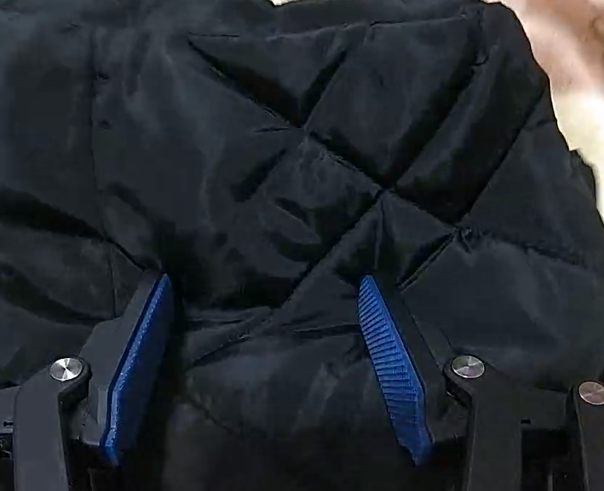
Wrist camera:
[request] Nearer to camera: point (107,416), or point (208,2)?
[reply] Point (107,416).
[request] At what distance from the camera does point (531,166) appear?
[reply] 0.122 m.
[request] Work out how far point (198,419) is from the camera's viewpoint.
[reply] 0.104 m.
